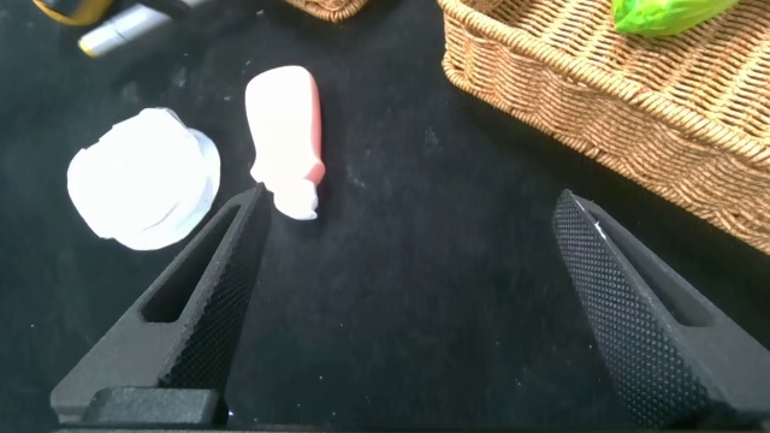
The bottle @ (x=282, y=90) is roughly 5 centimetres across.
